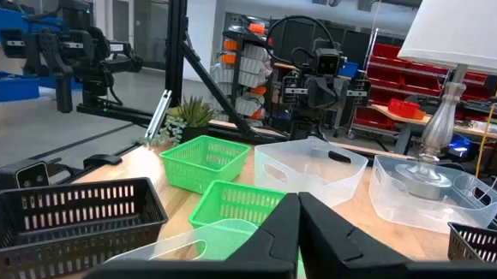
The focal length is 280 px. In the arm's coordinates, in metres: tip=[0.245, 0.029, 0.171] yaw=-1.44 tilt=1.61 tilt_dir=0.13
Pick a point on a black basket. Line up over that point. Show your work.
Black basket: at (67, 226)
Going straight down, the gripper lands: below the picture
Offset right in the picture ~ -0.232 m
Offset up in the picture ~ 0.193 m
Picture right, in the arm's axes = (cos(yaw), sin(yaw)) = (cos(-1.44), sin(-1.44)) = (0.130, -0.991)
Picture up, in the arm's axes = (-sin(yaw), cos(yaw)) = (0.991, 0.130)
Move = offset right * picture right + offset up * picture up = -0.232 * (0.130, -0.991) + 0.193 * (0.991, 0.130) = (0.161, 0.255) m
Target = tip + move = (0.245, 0.029) + (0.161, 0.255) = (0.406, 0.284) m
Length of the move = sqrt(0.161**2 + 0.255**2) = 0.302 m
Lined up already (within 0.02 m)? 0.302 >= 0.02, so no
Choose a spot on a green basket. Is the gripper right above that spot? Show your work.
Green basket: at (200, 170)
Going straight down, the gripper lands: below the picture
Offset right in the picture ~ -0.100 m
Offset up in the picture ~ 0.312 m
Picture right, in the arm's axes = (cos(yaw), sin(yaw)) = (cos(-1.44), sin(-1.44)) = (0.130, -0.991)
Picture up, in the arm's axes = (-sin(yaw), cos(yaw)) = (0.991, 0.130)
Move = offset right * picture right + offset up * picture up = -0.100 * (0.130, -0.991) + 0.312 * (0.991, 0.130) = (0.296, 0.140) m
Target = tip + move = (0.245, 0.029) + (0.296, 0.140) = (0.541, 0.169) m
Length of the move = sqrt(0.296**2 + 0.140**2) = 0.327 m
Lined up (within 0.02 m)? 0.327 >= 0.02, so no
